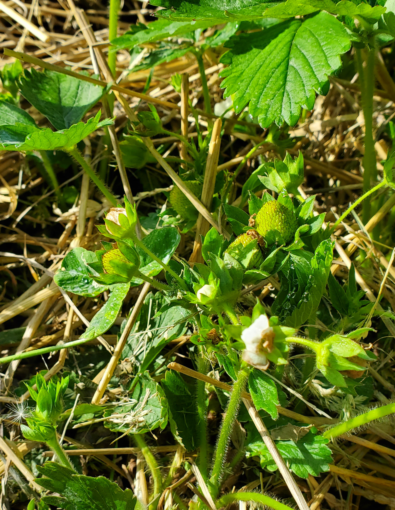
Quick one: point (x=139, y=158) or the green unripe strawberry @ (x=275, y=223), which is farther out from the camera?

The farther one is point (x=139, y=158).

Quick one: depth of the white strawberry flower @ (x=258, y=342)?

It's about 18.7 cm away.

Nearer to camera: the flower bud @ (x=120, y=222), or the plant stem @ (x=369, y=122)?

The flower bud sits closer.

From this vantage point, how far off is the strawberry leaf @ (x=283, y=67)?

The camera is 26.2 cm from the strawberry leaf @ (x=283, y=67).

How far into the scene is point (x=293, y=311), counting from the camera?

Its depth is about 22.6 cm.

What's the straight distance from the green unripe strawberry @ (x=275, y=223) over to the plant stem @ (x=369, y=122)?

Best guess: 8.3 cm.

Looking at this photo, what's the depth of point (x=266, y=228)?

Looks like 22.4 cm.

